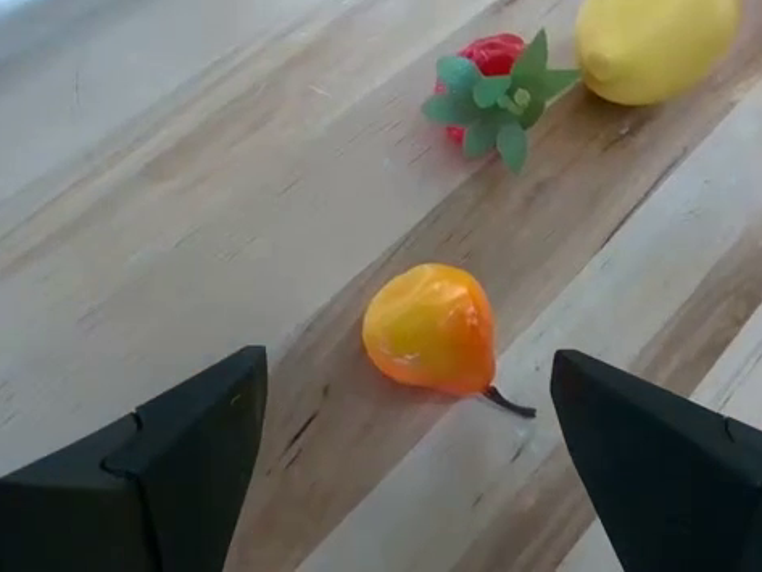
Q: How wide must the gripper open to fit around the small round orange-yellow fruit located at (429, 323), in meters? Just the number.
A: 0.03
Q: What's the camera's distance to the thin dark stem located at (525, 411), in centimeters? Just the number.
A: 13
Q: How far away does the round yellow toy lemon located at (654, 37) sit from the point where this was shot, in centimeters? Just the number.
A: 15
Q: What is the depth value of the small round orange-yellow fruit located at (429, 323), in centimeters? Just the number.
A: 12
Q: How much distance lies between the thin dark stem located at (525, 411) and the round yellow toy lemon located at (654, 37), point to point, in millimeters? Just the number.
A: 113
